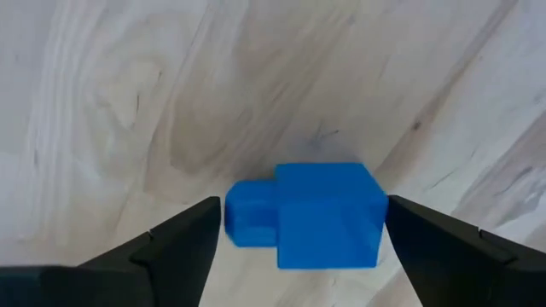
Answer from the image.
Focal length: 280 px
Along the viewing direction, how far away is the small blue brick at pixel (x=311, y=212)? No need to be exact. -> Maybe 10 cm.
Is pixel (x=148, y=209) farther from the camera than pixel (x=292, y=223), or is it the other way around? -> Pixel (x=148, y=209), it's more distant.
How far apart, point to point, are pixel (x=230, y=82) and the small blue brick at pixel (x=311, y=212)? No need to be exact. -> 6 cm
What is the Euclidean distance between pixel (x=338, y=72) and pixel (x=349, y=20)? No need to be exact. -> Estimated: 2 cm.
distance from camera to pixel (x=230, y=82)? No need to be exact. -> 11 cm.
